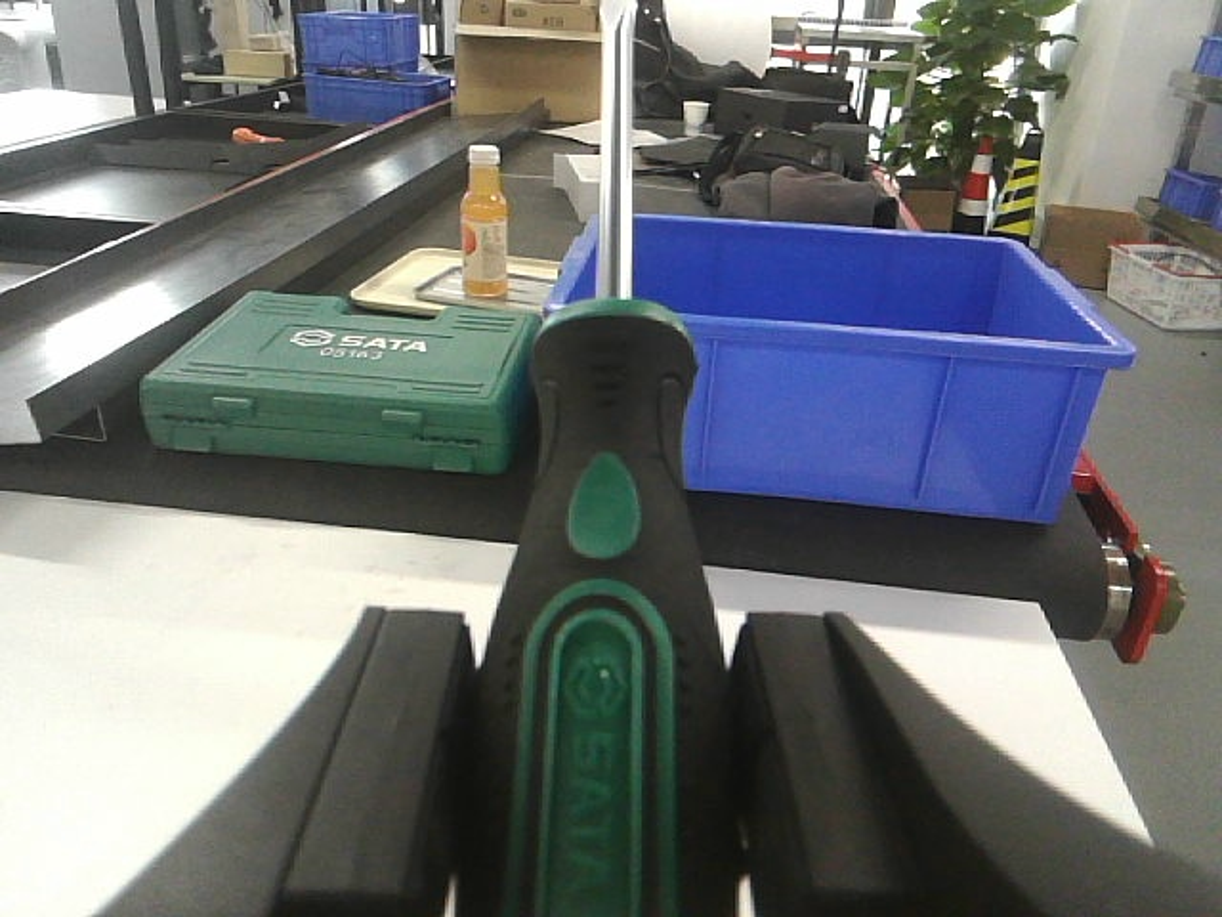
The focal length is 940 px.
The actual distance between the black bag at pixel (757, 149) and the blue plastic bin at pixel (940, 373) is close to 1282 mm.
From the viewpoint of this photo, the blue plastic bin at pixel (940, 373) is 777 mm away.
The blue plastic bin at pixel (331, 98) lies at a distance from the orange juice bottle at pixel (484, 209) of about 2212 mm.
